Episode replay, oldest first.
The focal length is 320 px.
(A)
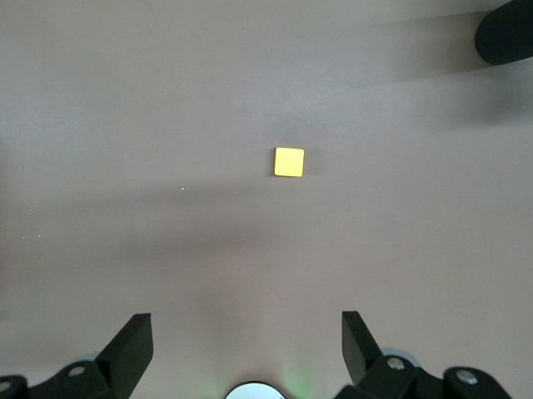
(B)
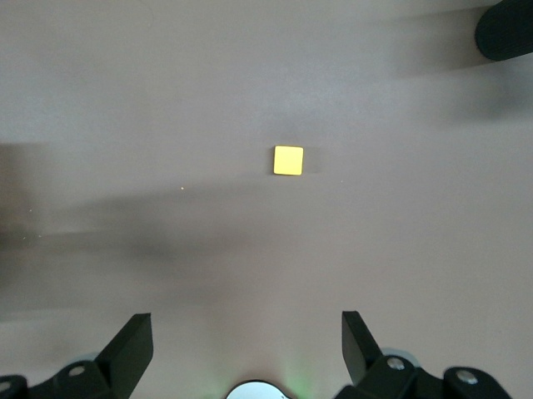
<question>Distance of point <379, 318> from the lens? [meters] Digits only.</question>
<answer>0.685</answer>
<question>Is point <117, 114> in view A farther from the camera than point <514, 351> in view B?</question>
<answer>No</answer>
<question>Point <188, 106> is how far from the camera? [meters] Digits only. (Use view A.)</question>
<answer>0.603</answer>
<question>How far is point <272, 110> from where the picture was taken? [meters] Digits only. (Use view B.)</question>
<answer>0.602</answer>
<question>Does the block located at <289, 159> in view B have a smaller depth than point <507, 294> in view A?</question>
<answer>Yes</answer>
